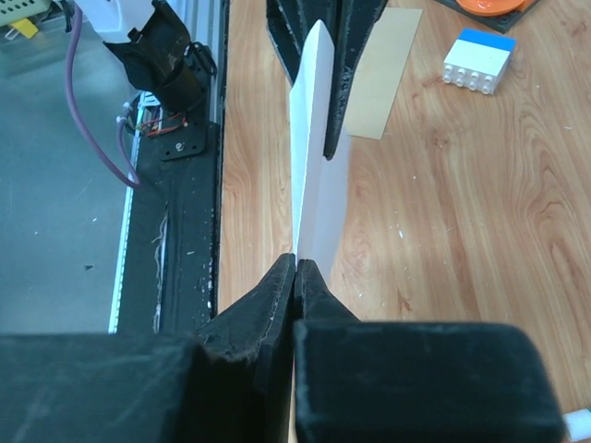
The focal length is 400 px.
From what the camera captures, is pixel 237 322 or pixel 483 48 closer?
pixel 237 322

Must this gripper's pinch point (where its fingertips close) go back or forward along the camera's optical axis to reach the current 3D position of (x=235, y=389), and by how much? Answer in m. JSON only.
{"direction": "back", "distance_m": 0.100}

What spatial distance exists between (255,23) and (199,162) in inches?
10.11

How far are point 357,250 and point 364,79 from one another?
23.7 cm

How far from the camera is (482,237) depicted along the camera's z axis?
15.73 inches

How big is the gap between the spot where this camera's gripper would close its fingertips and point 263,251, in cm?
31.4

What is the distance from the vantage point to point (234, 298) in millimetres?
448

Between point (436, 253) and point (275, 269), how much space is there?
0.316 m

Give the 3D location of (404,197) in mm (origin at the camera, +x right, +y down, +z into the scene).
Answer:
(122, -26, 439)

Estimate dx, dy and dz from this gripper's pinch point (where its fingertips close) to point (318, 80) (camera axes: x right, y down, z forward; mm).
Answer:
(8, -73, 7)

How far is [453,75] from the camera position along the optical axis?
1.531 ft

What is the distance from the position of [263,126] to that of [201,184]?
11.2 centimetres

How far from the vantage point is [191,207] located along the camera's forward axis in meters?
0.511

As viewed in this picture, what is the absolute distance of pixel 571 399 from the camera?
327mm

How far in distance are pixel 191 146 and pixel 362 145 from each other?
0.231 metres

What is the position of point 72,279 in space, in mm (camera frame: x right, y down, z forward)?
(-284, 74, 517)

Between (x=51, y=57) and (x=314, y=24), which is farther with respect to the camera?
(x=51, y=57)

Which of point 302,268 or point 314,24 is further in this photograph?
point 314,24

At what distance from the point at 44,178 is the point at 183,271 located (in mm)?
298

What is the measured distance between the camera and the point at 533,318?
358mm

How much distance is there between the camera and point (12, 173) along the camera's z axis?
2.061 ft

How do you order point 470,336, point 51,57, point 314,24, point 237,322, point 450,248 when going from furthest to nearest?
point 51,57 > point 450,248 > point 314,24 > point 237,322 > point 470,336

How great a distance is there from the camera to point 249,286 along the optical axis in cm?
44.8

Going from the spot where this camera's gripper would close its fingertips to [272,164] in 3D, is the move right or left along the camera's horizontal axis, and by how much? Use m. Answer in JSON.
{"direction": "left", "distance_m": 0.029}

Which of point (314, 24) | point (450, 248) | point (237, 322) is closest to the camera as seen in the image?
point (237, 322)

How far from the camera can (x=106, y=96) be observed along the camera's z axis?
64.2cm

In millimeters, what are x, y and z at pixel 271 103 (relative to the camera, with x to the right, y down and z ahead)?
(-32, -162, 546)
